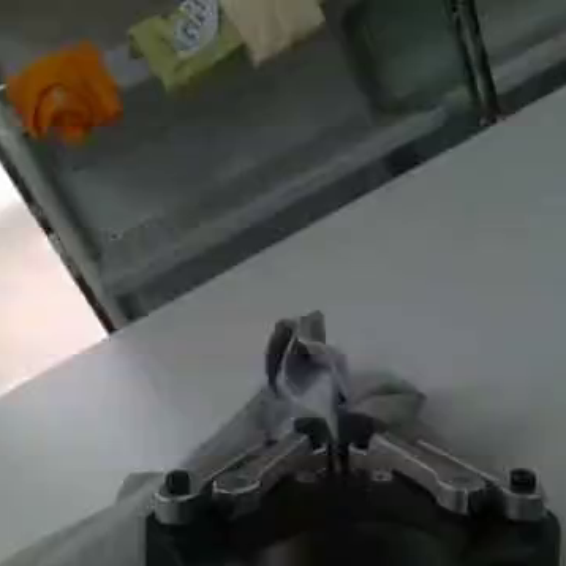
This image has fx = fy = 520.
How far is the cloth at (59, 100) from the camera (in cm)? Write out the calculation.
True size ≈ 18.4 cm
Edge pixels: (22, 122), (107, 73)
Apparent size = √((107 - 22)² + (122 - 73)²) = 98 px
Depth = focal length · true size / apparent size = 520 · 18.4 / 98 = 97.6 cm
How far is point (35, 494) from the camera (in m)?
0.38
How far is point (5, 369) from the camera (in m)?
1.64
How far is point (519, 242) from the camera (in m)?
0.41
